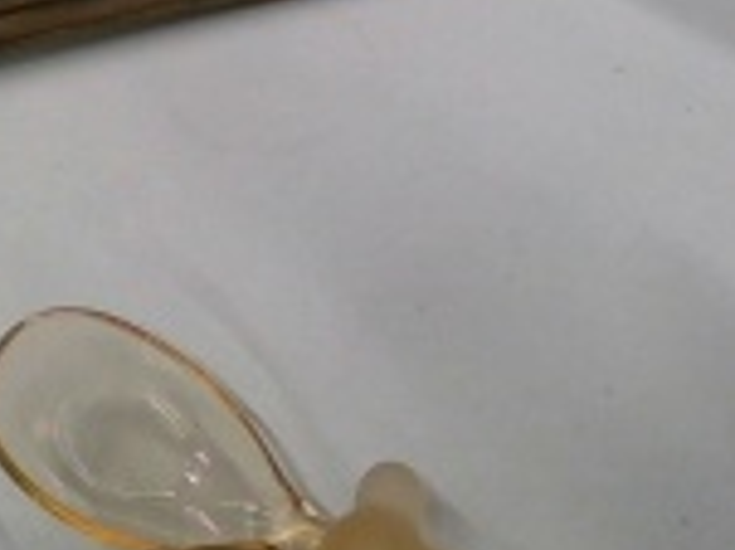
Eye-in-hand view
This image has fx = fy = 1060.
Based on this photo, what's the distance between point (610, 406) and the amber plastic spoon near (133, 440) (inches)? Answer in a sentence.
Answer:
Taking depth into account, point (610, 406) and the amber plastic spoon near (133, 440) are 2.6 inches apart.
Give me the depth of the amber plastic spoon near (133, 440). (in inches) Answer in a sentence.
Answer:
The amber plastic spoon near (133, 440) appears at a camera distance of 5.9 inches.
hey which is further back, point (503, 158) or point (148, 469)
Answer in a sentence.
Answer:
Of point (503, 158) and point (148, 469), the camera is farther from point (503, 158).
